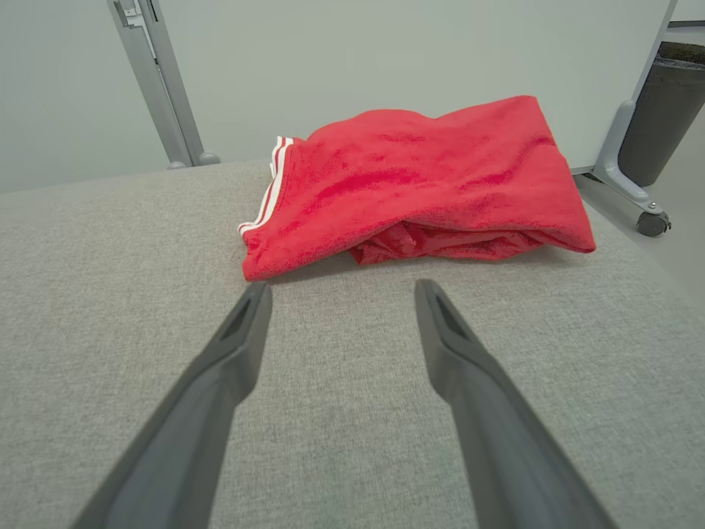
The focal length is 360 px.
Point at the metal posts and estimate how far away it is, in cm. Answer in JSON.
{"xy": [157, 81], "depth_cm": 60.3}
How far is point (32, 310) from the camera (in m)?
0.223
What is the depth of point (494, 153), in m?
0.236
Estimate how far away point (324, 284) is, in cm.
21.3
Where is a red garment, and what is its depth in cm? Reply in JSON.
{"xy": [417, 170], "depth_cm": 22.9}
